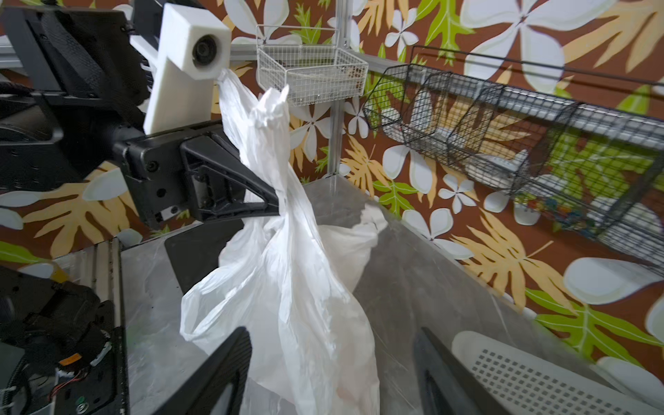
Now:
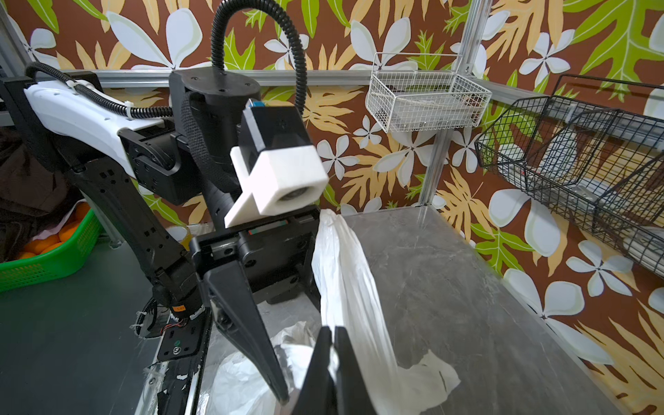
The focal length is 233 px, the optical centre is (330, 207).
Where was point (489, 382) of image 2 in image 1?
[405, 299]
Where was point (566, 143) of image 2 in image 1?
[424, 100]
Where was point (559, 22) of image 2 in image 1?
[405, 1]
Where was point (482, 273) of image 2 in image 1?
[387, 219]
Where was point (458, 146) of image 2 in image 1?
[350, 115]
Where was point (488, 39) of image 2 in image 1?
[357, 14]
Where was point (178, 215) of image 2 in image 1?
[31, 251]
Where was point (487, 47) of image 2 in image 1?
[357, 22]
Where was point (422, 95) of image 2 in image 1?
[311, 68]
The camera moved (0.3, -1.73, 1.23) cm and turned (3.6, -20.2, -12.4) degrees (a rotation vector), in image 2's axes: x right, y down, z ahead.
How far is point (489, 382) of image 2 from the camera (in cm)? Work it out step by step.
Same point in image 1: (405, 299)
Lens distortion: small, but non-square pixels can throw off triangulation
Depth by eye ≈ 42.8 cm
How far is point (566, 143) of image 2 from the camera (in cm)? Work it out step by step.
Same point in image 1: (424, 100)
Lens distortion: small, but non-square pixels can throw off triangulation
Depth by eye ≈ 46.0 cm
